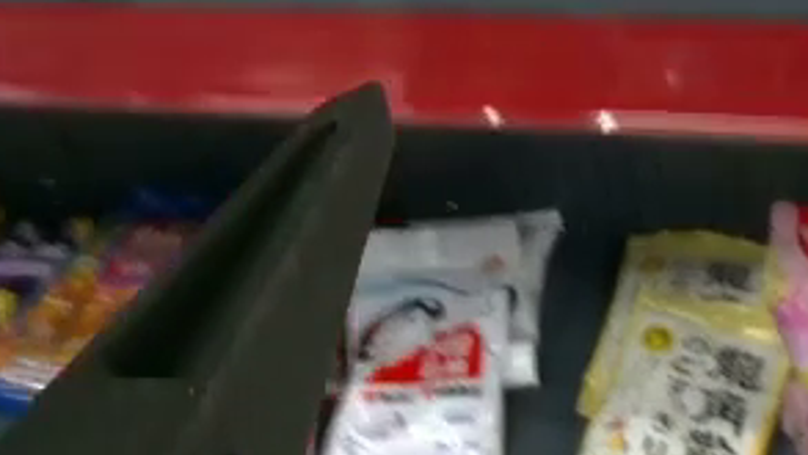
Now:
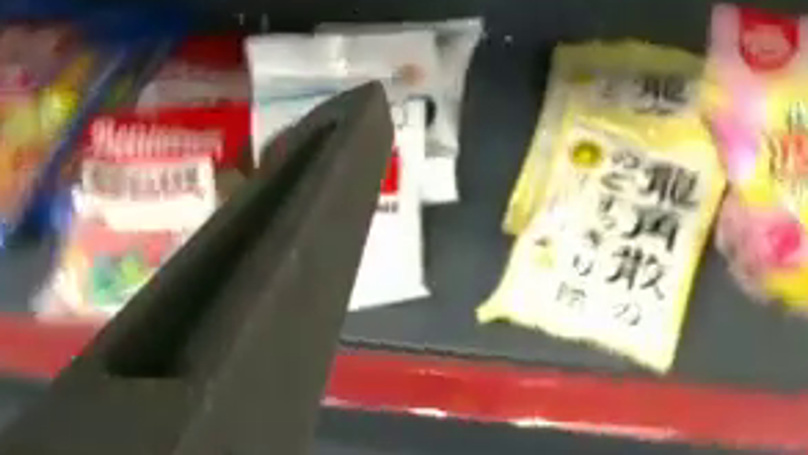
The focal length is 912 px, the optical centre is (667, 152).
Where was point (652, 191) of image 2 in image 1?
[720, 375]
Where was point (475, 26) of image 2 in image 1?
[554, 219]
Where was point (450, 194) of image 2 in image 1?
[531, 378]
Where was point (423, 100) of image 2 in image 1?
[505, 289]
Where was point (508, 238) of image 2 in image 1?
[582, 420]
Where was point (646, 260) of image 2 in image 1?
[716, 443]
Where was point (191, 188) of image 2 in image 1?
hidden
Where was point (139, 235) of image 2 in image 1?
hidden
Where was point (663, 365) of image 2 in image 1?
out of view
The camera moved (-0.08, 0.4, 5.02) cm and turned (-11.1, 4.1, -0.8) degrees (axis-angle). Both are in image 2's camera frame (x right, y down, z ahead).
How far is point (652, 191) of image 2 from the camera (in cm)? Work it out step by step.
Same point in image 1: (720, 375)
Lens distortion: small
With the camera's turn undone = (720, 375) rotated by (11.1, -4.1, 0.8) degrees = (652, 194)
Parallax in y = 194 - 191 = 3 px, too small to triangulate
Depth ≈ 65.5 cm
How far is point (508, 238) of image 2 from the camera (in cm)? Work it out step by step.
Same point in image 1: (582, 420)
Lens distortion: small
With the camera's turn undone = (582, 420) rotated by (11.1, -4.1, 0.8) degrees = (517, 236)
Parallax in x = 517 - 508 = 9 px, too small to triangulate
Depth ≈ 65.5 cm
